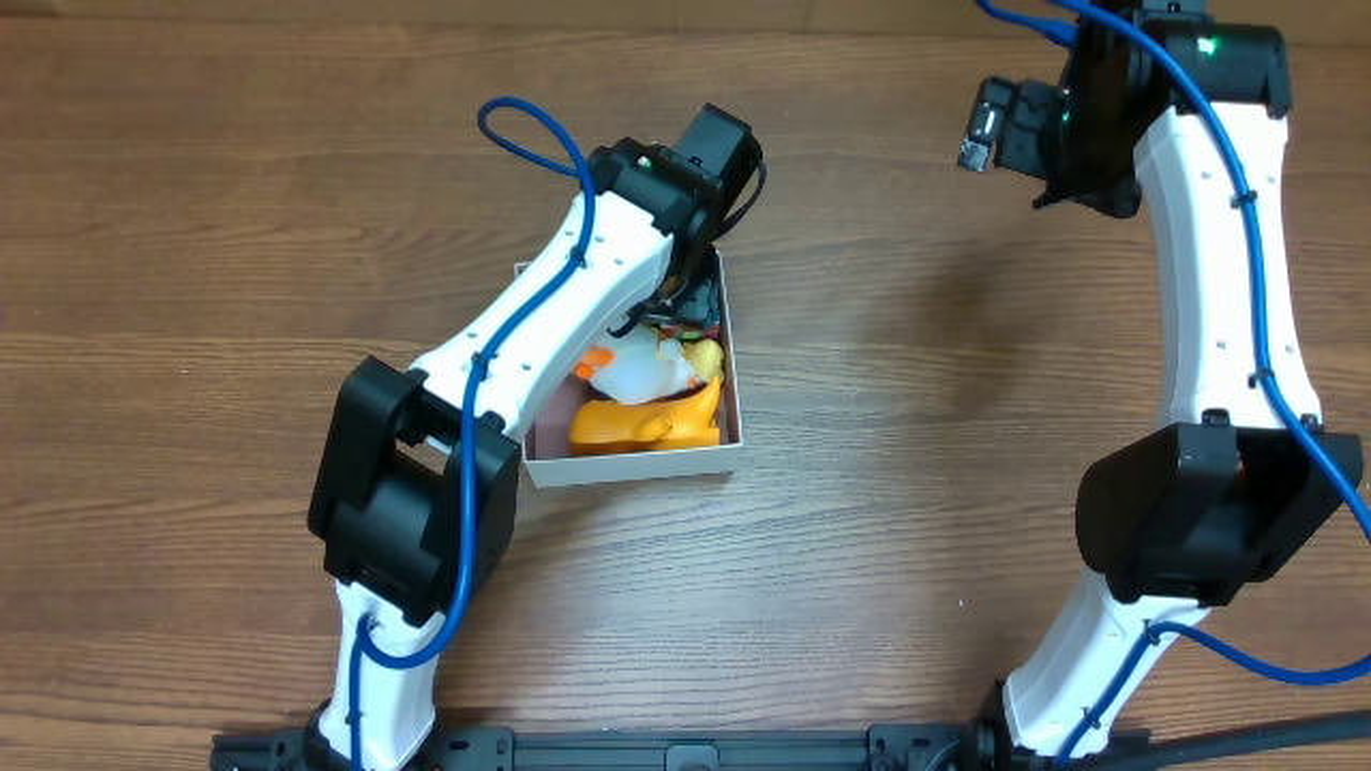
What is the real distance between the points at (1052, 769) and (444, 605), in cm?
45.0
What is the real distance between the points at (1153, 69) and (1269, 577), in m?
0.283
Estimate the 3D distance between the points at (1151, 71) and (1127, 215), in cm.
21.7
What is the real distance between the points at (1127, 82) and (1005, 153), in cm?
16.2
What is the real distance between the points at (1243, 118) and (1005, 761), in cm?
45.3
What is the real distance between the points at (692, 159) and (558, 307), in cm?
19.3
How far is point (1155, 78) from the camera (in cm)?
53.6
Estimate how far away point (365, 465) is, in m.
0.489
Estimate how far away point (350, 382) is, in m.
0.476
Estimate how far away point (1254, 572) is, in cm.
52.2
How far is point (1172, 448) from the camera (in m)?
0.468
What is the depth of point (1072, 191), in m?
0.717
